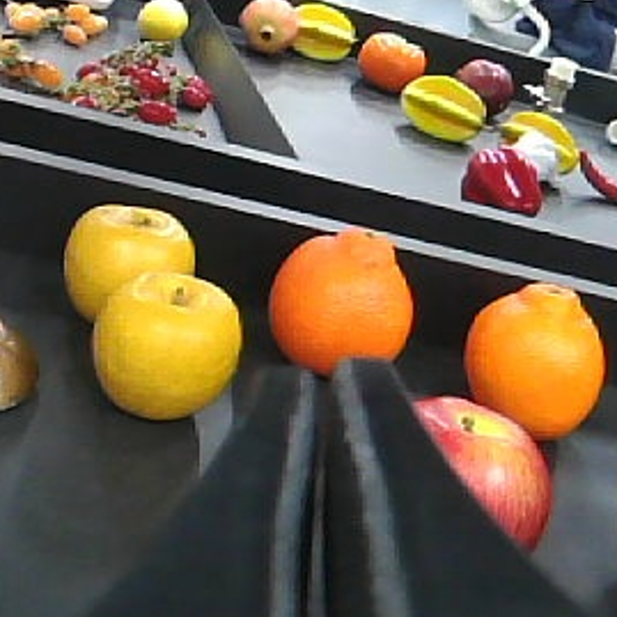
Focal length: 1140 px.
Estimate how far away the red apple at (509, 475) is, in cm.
54.5
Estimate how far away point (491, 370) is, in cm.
73.3
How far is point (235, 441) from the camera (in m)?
0.10
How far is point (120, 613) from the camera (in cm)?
7.3
